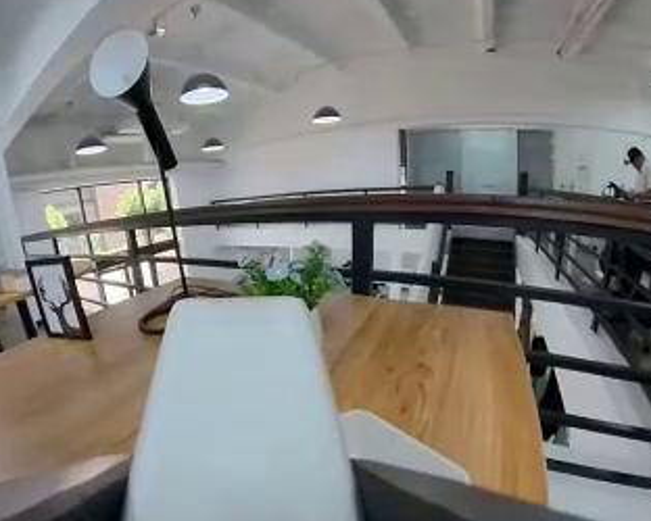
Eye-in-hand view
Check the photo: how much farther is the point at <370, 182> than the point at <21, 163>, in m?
2.54

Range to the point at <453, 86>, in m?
5.27

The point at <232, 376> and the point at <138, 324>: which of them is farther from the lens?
point at <138, 324>

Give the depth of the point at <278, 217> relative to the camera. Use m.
1.06

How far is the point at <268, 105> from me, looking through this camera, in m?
6.42

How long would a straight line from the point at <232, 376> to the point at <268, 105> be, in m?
7.24

